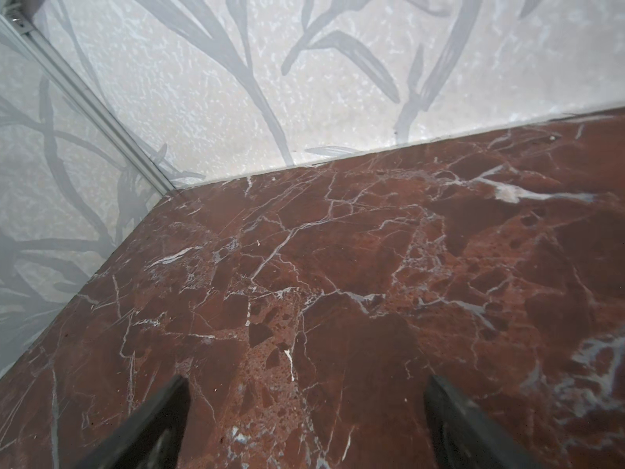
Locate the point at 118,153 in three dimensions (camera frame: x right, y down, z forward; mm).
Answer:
(-458, -179, 608)

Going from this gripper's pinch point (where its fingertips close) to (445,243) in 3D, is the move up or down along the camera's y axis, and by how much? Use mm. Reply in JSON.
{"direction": "up", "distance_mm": 43}

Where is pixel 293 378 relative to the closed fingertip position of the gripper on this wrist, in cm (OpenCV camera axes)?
(-1.2, 6.1, 12.3)

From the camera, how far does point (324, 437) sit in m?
0.182

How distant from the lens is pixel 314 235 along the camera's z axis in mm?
321

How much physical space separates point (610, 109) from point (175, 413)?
1.346ft

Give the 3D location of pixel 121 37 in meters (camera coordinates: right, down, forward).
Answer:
(-0.320, -0.308, 0.433)

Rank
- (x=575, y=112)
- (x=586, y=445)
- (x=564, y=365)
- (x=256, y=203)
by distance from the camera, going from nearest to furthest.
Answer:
(x=586, y=445)
(x=564, y=365)
(x=575, y=112)
(x=256, y=203)

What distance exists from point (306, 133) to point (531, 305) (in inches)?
14.57

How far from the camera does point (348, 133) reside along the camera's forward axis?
1.384 feet

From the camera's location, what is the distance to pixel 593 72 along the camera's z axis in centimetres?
28.3

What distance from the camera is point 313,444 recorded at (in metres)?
0.182

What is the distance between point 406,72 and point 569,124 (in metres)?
0.176

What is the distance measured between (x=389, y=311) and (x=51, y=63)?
2.380ft

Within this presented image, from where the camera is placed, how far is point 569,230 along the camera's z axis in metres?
0.207

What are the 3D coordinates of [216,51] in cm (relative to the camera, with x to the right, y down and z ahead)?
(-14.8, -26.1, 40.0)

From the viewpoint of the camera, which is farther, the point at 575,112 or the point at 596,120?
the point at 575,112

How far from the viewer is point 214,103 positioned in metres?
0.468

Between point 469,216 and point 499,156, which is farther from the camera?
point 499,156

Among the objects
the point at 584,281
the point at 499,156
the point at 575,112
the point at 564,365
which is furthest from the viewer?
the point at 575,112

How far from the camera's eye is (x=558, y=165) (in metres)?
0.247

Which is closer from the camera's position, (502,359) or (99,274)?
(502,359)

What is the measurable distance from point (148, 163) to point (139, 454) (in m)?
0.713

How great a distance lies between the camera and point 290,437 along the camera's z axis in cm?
19.0

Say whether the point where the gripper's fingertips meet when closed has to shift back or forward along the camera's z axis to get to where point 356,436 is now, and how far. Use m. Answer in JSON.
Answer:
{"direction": "forward", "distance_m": 0.082}

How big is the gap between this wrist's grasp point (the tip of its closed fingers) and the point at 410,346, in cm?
13.2

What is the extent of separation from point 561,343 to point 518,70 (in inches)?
10.96
